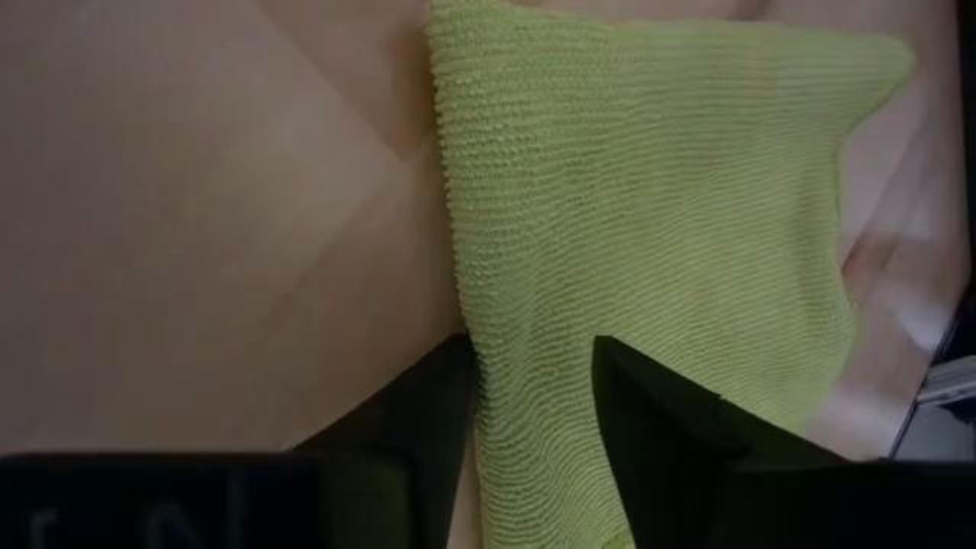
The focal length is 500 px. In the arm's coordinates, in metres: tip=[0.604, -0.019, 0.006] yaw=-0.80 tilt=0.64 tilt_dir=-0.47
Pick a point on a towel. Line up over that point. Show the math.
Towel: pixel (656, 260)
Going straight down, the gripper lands at: (530, 363)
Error right in the picture: about 0.046 m
Error up in the picture: about 0.020 m
Picture right, in the arm's axes = (cos(yaw), sin(yaw)) = (cos(-0.80), sin(-0.80)) = (0.697, -0.717)
Picture up, in the arm's axes = (-sin(yaw), cos(yaw)) = (0.717, 0.697)
Move = error right * picture right + error up * picture up = 0.046 * (0.697, -0.717) + 0.020 * (0.717, 0.697) = (0.046, -0.019) m
Target = tip + move = (0.604, -0.019) + (0.046, -0.019) = (0.650, -0.038) m
Distance to move = sqrt(0.046^2 + (-0.019)^2) = 0.050 m
Lined up before the move (within 0.02 m)? 0.050 >= 0.02, so no
